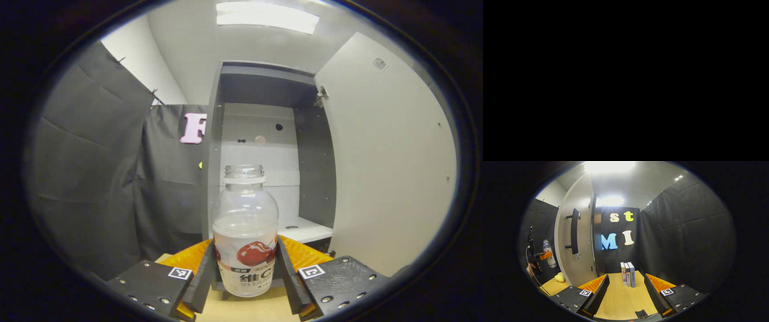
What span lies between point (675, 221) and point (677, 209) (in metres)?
0.131

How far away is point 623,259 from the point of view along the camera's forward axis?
0.940 m

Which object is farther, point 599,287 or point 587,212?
point 587,212

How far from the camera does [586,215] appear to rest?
11.82 inches

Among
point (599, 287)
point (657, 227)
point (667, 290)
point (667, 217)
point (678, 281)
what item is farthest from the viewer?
point (657, 227)

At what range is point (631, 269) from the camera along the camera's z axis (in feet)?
1.368

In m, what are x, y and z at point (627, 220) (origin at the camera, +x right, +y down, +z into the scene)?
(0.024, -0.402, 1.063)

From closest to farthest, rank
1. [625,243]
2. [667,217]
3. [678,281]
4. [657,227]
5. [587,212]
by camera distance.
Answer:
[587,212], [678,281], [667,217], [657,227], [625,243]

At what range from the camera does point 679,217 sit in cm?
44.1

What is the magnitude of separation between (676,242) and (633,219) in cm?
78.2

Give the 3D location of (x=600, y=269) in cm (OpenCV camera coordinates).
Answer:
(-18.8, 21.6, 46.3)

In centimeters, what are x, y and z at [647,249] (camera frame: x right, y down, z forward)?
(27.8, 9.3, 89.7)

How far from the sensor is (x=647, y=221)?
0.949 metres

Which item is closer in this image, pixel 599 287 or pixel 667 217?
pixel 599 287

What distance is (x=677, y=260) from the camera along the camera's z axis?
484 mm

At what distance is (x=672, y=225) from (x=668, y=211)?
0.553ft

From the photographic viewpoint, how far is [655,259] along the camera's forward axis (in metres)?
0.771

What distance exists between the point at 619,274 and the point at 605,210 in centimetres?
107.7

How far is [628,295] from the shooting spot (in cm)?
34.4

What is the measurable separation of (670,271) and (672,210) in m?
0.655

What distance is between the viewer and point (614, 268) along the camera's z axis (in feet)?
2.964

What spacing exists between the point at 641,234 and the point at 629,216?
39.9 centimetres
